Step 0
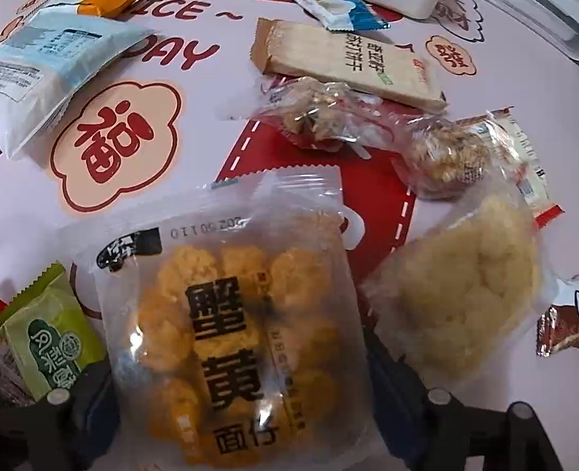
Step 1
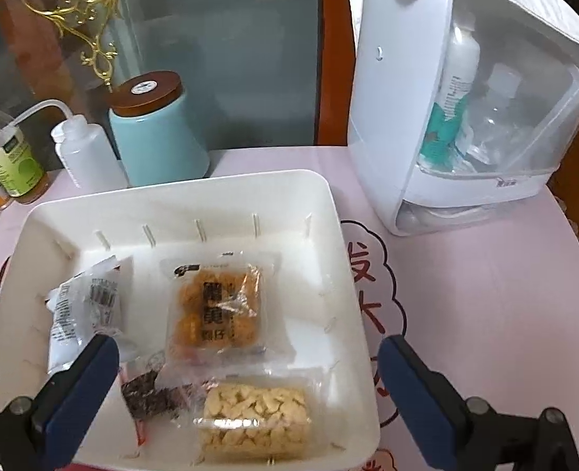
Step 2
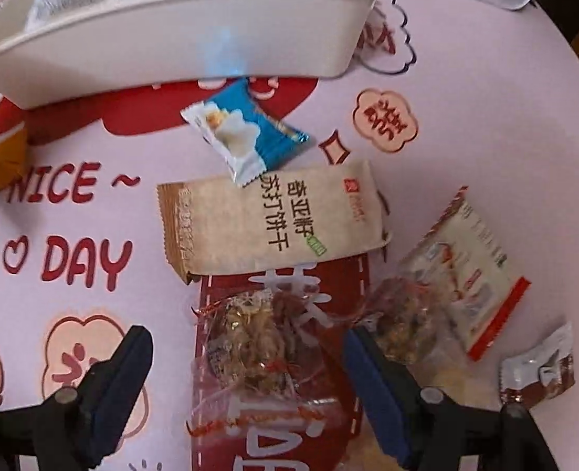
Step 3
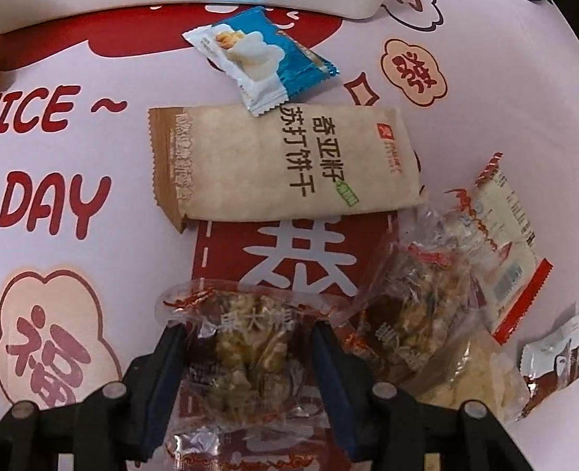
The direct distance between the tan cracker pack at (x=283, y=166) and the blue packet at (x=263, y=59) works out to 0.053 metres.
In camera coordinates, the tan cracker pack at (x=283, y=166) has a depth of 0.132 metres.
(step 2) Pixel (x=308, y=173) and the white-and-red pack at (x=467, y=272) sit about 0.110 metres from each other.
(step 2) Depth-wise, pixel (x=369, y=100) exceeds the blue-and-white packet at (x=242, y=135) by 0.041 metres.
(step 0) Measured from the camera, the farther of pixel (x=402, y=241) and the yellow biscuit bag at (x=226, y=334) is pixel (x=402, y=241).
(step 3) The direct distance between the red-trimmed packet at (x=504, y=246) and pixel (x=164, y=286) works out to 0.171 metres.
